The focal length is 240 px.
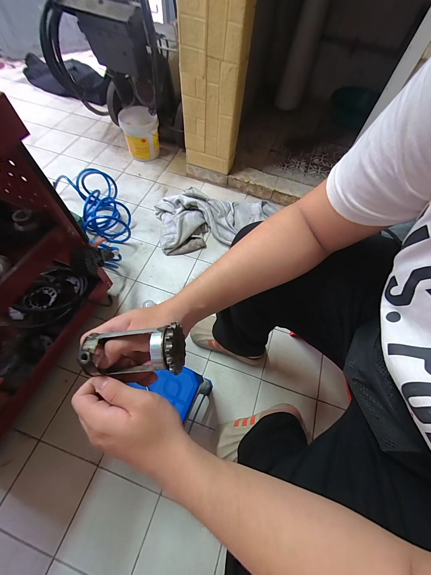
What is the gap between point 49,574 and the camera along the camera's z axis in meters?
0.60

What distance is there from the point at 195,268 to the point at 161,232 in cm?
24.7

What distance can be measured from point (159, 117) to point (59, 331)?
4.029 ft

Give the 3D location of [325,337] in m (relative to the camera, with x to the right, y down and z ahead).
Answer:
(0.218, 0.100, 0.473)

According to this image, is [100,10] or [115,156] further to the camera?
[115,156]

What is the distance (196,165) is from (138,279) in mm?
728

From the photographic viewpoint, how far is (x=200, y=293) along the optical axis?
0.33 meters

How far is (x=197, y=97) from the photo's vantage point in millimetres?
1017

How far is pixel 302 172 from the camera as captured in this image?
1.40 meters

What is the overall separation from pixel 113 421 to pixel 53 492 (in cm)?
73.6

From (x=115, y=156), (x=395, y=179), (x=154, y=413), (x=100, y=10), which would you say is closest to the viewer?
(x=395, y=179)

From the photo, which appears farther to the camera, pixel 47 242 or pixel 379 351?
pixel 47 242

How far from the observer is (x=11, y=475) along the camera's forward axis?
0.70 m

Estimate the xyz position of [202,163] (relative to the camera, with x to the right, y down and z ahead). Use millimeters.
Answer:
(-70, -663, 1278)

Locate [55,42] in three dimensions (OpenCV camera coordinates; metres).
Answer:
(-0.693, -1.062, 1.031)

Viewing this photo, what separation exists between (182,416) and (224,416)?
28.1 centimetres

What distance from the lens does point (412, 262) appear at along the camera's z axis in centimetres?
22.7

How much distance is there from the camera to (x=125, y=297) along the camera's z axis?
97.4 centimetres

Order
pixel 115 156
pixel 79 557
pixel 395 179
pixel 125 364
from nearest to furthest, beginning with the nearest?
pixel 395 179 < pixel 125 364 < pixel 79 557 < pixel 115 156

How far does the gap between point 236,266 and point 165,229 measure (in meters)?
0.86

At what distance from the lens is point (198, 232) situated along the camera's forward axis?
44.41 inches

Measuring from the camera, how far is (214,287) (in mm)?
334

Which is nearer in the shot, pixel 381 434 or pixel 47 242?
pixel 381 434
